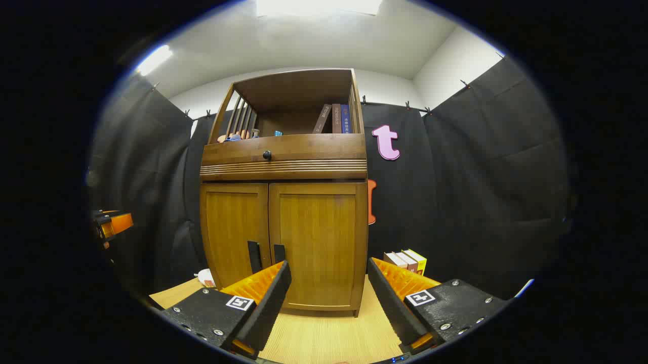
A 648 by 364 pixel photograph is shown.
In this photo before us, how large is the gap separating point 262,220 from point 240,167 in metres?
0.198

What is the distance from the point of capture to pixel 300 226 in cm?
44.2

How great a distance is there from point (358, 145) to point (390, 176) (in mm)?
652

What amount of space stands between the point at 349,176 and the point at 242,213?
13.71 inches

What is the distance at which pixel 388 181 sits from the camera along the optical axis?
3.325 ft

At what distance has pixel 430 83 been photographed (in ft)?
4.719

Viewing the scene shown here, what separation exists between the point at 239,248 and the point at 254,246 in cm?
8.6

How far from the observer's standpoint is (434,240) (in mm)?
930

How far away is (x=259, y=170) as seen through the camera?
452 mm

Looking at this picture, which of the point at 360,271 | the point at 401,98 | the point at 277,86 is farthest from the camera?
the point at 401,98

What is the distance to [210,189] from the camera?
451 millimetres

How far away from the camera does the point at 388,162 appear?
1032mm

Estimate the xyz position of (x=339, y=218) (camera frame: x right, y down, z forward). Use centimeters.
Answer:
(3.9, 10.3, 44.0)

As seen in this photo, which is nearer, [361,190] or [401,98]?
[361,190]

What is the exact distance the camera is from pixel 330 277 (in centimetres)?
42.2

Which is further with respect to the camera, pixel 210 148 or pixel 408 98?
pixel 408 98

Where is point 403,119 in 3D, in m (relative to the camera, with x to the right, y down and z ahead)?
(0.630, -0.607, 1.099)
